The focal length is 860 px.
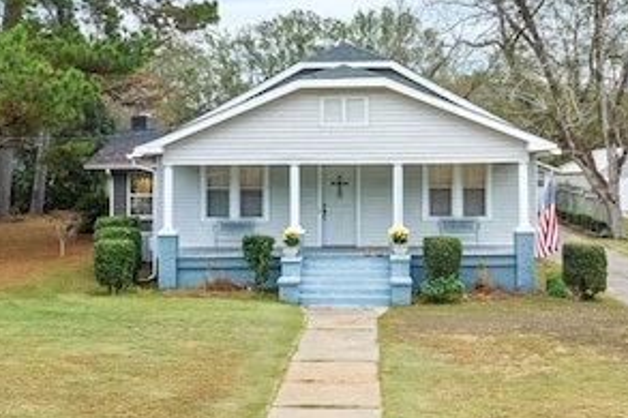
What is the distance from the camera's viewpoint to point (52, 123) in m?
19.1

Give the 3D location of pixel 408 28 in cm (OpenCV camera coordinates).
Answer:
(487, -928, 4401)

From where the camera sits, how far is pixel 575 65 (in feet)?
96.1

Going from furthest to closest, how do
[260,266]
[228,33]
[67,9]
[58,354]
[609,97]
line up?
[228,33]
[609,97]
[67,9]
[260,266]
[58,354]

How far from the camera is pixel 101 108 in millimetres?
33718

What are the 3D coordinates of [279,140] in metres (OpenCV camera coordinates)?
(-0.67, -1.36, 17.00)

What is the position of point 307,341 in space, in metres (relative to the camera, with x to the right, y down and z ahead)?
(-0.08, 1.76, 11.53)

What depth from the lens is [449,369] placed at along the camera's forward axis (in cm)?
970

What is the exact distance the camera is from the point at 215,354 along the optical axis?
10.4m

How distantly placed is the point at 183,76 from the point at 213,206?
26.7m

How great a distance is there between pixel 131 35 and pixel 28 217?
14266 mm

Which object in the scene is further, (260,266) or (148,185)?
(148,185)

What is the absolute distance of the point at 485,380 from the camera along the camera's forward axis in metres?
9.14

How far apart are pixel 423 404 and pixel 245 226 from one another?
1040 centimetres

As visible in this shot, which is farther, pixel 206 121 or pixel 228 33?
pixel 228 33

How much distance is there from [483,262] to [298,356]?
7.18 m

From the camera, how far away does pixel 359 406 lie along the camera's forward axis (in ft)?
26.3

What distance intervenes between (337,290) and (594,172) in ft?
52.3

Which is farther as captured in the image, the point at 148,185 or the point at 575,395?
the point at 148,185

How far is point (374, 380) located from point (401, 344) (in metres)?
2.33

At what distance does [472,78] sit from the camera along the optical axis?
3758cm

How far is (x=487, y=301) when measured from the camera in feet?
51.2

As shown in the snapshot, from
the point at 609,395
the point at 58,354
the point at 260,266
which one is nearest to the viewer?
the point at 609,395
